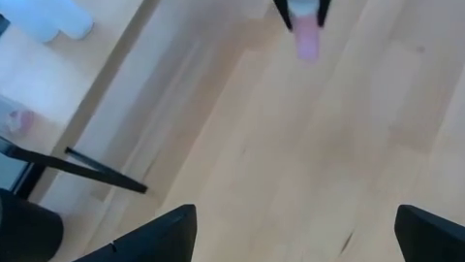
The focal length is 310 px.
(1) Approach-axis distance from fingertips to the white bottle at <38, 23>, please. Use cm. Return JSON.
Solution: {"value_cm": 27.2}
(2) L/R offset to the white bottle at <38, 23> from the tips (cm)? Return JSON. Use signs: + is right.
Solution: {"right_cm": -25.9}
